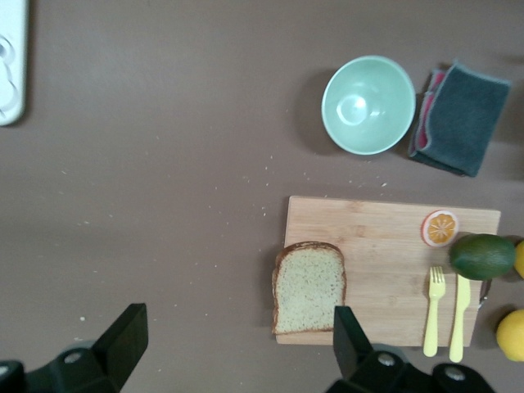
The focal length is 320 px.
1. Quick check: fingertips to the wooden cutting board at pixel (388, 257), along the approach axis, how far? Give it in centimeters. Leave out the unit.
31.1
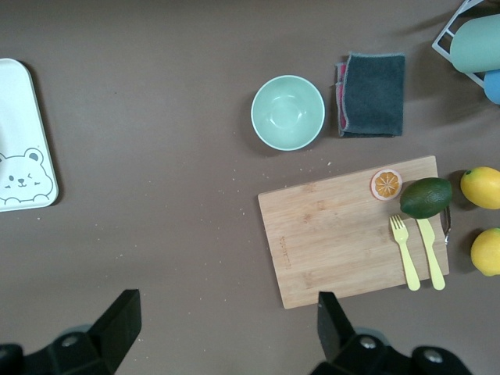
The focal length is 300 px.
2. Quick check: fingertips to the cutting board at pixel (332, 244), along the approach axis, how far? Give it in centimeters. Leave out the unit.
39.6
